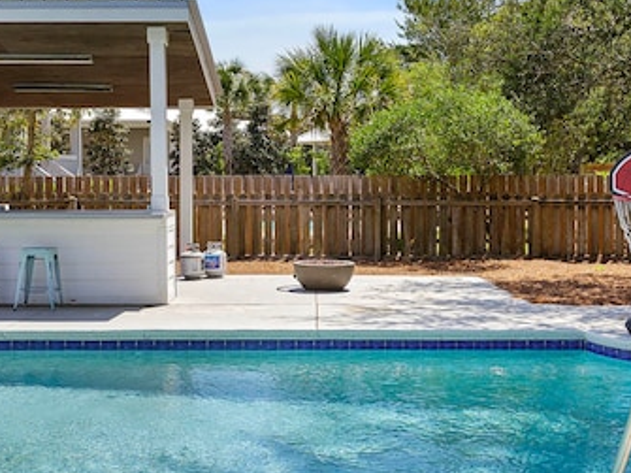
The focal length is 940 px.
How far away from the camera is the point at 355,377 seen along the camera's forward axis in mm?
7377

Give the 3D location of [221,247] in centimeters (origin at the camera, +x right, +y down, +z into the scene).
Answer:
(-128, 15, 1274)

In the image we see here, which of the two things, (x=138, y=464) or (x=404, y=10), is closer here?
(x=138, y=464)

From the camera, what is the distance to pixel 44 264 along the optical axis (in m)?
9.67

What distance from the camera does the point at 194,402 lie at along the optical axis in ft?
21.8

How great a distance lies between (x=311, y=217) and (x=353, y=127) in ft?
26.9

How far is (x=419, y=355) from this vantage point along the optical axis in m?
8.14

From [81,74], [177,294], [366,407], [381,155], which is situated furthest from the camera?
[381,155]

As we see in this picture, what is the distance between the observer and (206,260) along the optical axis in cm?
1218

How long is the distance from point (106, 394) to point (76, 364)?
3.31ft

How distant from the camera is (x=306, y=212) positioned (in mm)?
14600

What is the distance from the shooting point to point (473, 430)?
19.9 feet

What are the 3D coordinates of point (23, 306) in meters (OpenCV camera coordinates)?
(-2.97, 0.71, 9.58)

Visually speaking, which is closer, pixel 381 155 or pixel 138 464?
pixel 138 464

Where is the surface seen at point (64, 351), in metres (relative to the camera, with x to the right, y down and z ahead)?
(-2.16, 0.99, 8.15)

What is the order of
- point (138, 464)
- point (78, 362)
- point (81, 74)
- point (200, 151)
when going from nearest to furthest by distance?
point (138, 464) < point (78, 362) < point (81, 74) < point (200, 151)

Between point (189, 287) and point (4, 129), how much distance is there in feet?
34.3

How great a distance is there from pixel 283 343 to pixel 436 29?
13.3m

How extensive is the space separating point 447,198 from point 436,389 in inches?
310

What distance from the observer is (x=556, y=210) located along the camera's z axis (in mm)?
14587

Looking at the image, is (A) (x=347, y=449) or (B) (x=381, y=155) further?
(B) (x=381, y=155)

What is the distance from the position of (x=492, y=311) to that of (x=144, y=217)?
3598 mm

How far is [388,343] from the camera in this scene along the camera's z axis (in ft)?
27.1
